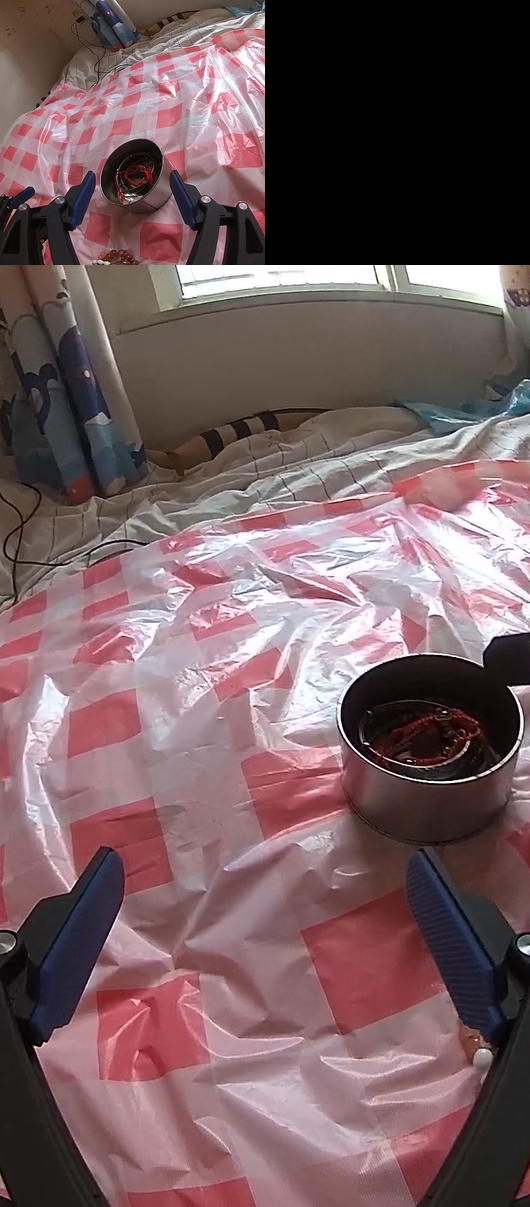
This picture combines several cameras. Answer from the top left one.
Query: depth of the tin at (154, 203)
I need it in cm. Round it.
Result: Seen from the camera, the tin at (154, 203) lies at a depth of 15 centimetres.
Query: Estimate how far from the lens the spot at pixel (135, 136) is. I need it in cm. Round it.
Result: From the viewpoint of this photo, the spot at pixel (135, 136) is 26 centimetres away.
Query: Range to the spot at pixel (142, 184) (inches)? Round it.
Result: In camera coordinates, the spot at pixel (142, 184) has a depth of 6 inches.
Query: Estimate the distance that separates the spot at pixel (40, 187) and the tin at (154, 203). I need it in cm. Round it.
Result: The 3D distance between the spot at pixel (40, 187) and the tin at (154, 203) comes to 34 centimetres.
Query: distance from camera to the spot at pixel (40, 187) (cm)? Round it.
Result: In this image, the depth of the spot at pixel (40, 187) is roughly 30 centimetres.
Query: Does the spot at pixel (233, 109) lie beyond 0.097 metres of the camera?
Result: Yes.
